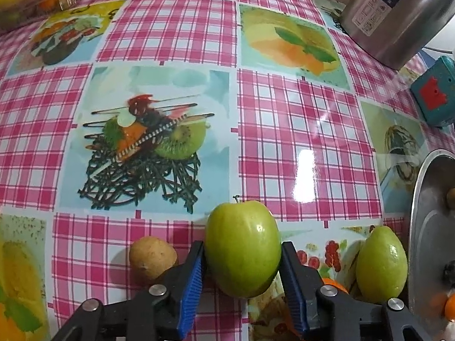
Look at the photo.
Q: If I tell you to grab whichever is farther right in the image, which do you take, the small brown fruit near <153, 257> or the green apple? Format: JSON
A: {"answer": "the green apple"}
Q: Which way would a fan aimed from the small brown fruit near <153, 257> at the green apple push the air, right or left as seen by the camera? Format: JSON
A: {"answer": "right"}
